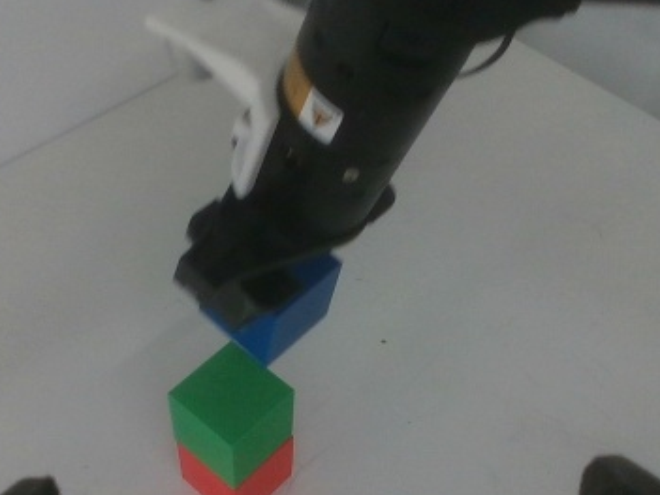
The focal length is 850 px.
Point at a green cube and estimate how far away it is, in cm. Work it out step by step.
Pixel: (230, 401)
Edges: (193, 451), (271, 372)
Span in pixels = sqrt((271 - 193)^2 + (451 - 372)^2) = 111 px
Actual span: about 6.6 cm
Distance from the camera = focal length * actual span / span in pixels = 850 * 6.6 / 111 = 50.5 cm
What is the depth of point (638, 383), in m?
0.601
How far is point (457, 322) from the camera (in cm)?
63.6
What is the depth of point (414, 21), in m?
0.247
